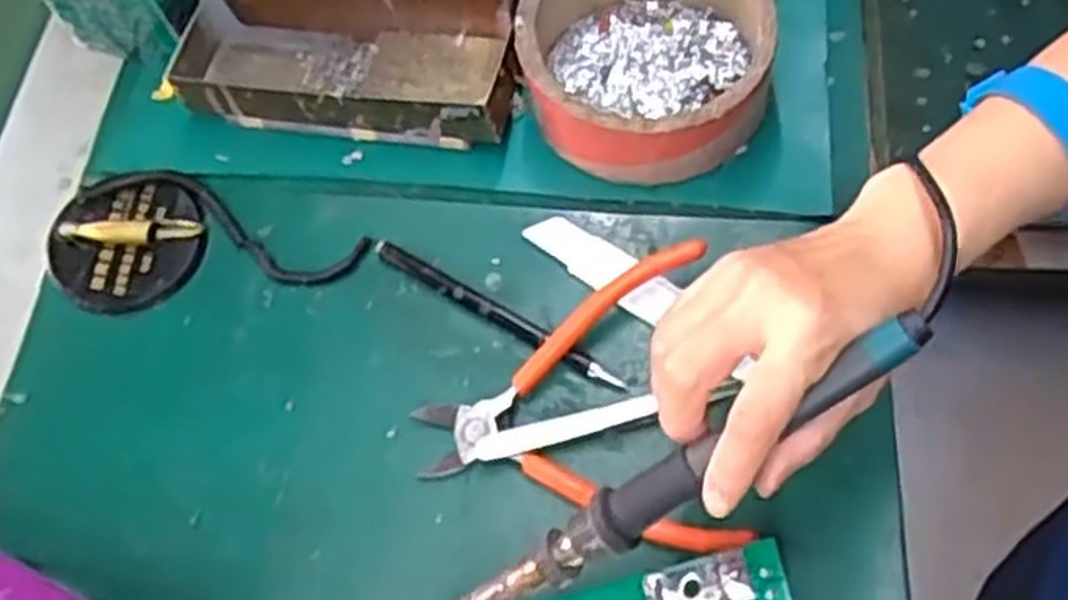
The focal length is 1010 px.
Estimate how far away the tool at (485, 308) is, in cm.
46.3
